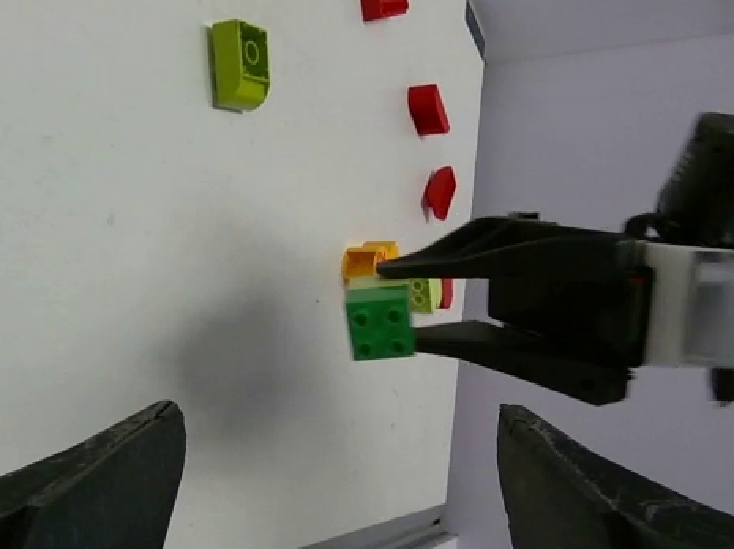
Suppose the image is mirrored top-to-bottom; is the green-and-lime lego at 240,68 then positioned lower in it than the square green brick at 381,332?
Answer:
yes
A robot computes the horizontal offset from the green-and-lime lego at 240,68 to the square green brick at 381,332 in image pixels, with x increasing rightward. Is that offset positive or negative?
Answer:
positive
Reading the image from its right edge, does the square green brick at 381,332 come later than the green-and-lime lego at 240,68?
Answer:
no
